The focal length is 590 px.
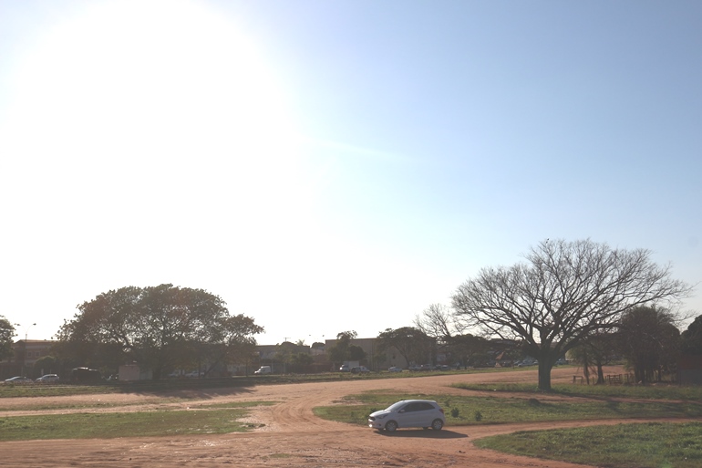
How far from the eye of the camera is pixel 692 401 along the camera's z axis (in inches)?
1703

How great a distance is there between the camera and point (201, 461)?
20.6 metres

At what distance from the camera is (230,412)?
131ft

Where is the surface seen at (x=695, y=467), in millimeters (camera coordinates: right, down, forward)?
(10283, 6973, 17578)

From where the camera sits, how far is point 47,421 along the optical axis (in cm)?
3478

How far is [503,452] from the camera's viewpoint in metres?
22.0

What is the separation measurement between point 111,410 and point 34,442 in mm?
19306

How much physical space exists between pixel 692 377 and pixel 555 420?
106ft

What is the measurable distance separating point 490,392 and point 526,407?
1695 centimetres

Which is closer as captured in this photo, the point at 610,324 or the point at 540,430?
the point at 540,430

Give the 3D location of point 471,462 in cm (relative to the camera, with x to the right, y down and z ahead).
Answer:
(416, 785, 2025)

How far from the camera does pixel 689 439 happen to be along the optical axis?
71.8 ft

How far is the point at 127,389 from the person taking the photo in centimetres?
6762

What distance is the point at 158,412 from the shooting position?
4038cm

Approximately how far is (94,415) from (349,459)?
24470mm

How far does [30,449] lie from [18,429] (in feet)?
27.5

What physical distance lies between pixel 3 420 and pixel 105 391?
1187 inches

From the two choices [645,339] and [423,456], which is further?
[645,339]

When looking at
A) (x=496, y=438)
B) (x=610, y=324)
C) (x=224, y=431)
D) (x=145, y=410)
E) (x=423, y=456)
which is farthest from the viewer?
(x=610, y=324)

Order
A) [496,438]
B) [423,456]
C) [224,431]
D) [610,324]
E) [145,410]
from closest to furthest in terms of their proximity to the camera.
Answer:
[423,456] < [496,438] < [224,431] < [145,410] < [610,324]

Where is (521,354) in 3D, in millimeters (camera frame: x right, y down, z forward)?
(16698, 11755, 57469)

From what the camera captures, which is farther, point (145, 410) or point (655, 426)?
point (145, 410)

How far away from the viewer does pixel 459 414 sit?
35781 millimetres
